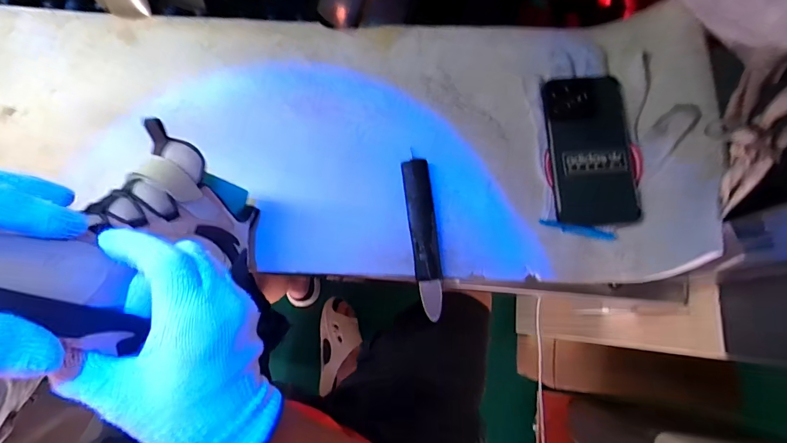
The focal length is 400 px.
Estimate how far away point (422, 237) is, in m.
0.407
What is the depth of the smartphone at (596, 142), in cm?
41.8
